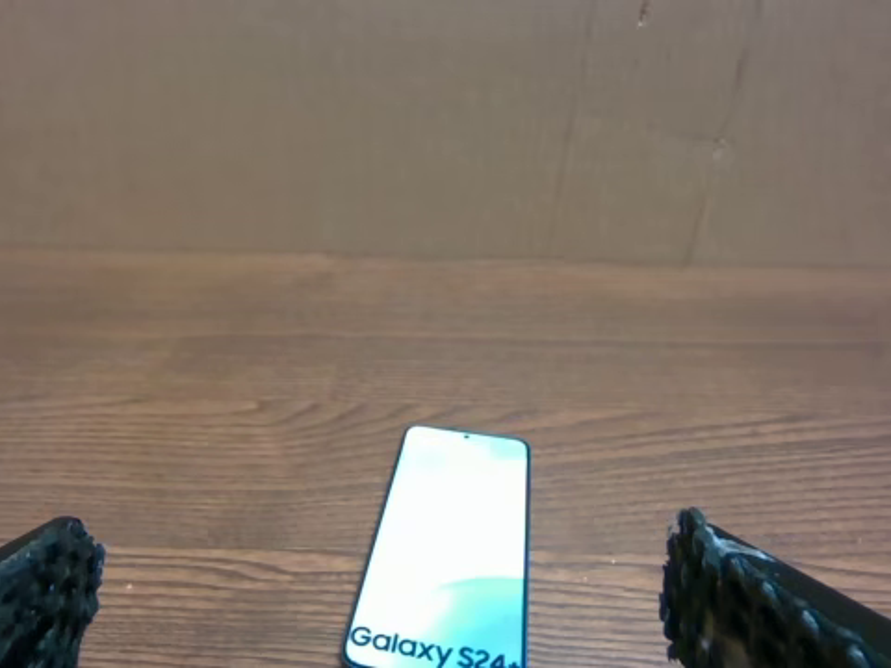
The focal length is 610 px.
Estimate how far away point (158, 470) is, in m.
0.345
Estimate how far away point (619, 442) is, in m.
0.374
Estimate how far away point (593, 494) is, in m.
0.336
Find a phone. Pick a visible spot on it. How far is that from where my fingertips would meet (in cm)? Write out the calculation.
Where the fingertips would meet: at (381, 548), depth ~ 9.5 cm
Phone: at (437, 615), depth ~ 26.0 cm
Ahead = object depth - fingertip depth = 26.0 - 9.5 = 16.5 cm
Right of the fingertips ~ 2.2 cm
Down from the fingertips ~ 8.7 cm
Distance = sqrt(ahead**2 + right**2 + down**2) = sqrt(16.5**2 + 2.2**2 + 8.7**2) = 18.8 cm
